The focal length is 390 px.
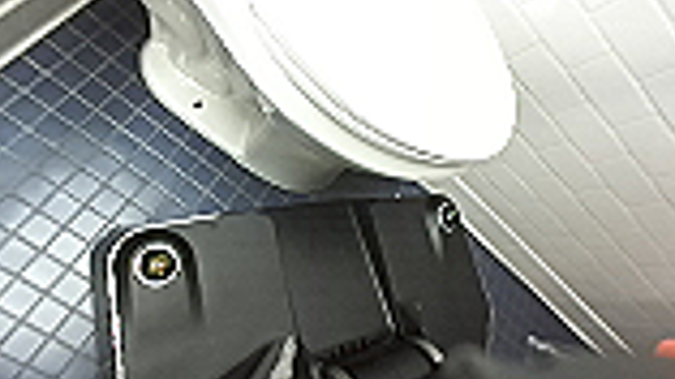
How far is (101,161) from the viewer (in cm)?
73.1

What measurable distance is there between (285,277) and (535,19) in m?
0.613

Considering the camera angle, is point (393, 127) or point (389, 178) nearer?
point (393, 127)

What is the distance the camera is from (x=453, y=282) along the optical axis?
0.727 metres

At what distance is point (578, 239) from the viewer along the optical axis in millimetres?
1062

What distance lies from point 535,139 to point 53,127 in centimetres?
98.7

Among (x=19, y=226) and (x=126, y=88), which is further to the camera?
(x=126, y=88)

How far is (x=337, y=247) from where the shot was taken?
0.680 meters

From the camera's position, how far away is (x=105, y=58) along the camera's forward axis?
78.3cm

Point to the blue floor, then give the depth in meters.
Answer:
(45, 174), 0.681 meters

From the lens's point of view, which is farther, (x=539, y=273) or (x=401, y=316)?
(x=539, y=273)

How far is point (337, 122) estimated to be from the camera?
0.502 m

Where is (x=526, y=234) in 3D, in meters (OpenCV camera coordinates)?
(0.569, 0.136, 1.155)

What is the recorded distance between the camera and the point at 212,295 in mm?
510

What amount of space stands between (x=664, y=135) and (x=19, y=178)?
1168 mm

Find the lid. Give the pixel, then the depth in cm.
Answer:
(376, 66), 52.5 cm

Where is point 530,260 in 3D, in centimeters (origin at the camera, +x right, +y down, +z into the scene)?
(61.9, 22.8, 122.5)

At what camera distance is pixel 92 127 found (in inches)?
29.14

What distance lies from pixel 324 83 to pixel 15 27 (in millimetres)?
610
